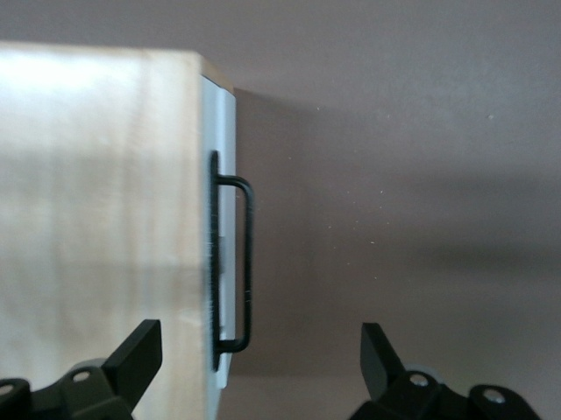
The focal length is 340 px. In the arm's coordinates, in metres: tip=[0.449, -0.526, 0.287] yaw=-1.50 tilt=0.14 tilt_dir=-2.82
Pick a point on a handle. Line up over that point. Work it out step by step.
Handle: at (238, 345)
Where the gripper would land: (267, 211)
Gap right in the image ≈ -0.027 m
Gap up in the image ≈ -0.086 m
Image right, in the arm's axes = (cos(yaw), sin(yaw)) = (cos(-1.50), sin(-1.50)) = (0.071, -0.997)
Image up, in the arm's axes = (-sin(yaw), cos(yaw)) = (0.997, 0.071)
Move = gap right · image right + gap up · image up = -0.027 · (0.071, -0.997) + (-0.086) · (0.997, 0.071) = (-0.088, 0.021) m
New position = tip + move = (0.449, -0.526) + (-0.088, 0.021) = (0.361, -0.505) m
Distance to move = √((-0.088)² + 0.021²) = 0.090 m
Lined up before moving (within 0.02 m)? 0.090 ≥ 0.02, so no
